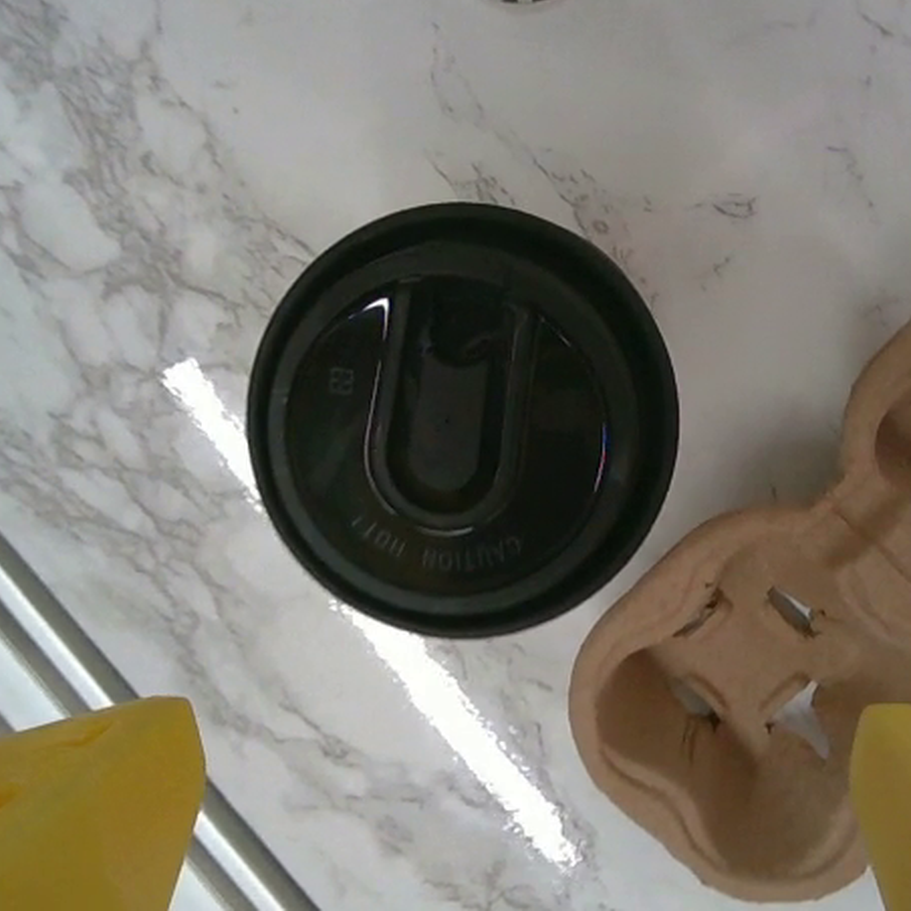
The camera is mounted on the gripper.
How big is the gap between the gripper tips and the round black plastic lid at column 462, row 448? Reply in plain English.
Measured at the fingertips, my distance to the round black plastic lid at column 462, row 448 is 6.6 centimetres.
